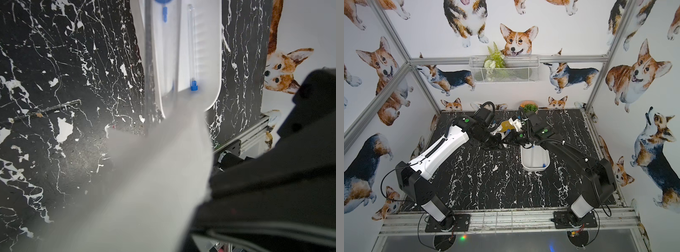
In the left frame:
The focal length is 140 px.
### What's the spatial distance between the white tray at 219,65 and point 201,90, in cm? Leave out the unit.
6.4

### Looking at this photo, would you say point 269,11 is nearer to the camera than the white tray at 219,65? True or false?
False

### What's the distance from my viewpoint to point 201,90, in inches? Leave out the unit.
13.6

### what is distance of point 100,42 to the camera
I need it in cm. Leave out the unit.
22.3

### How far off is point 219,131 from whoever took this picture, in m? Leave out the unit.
0.477

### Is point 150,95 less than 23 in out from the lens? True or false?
True

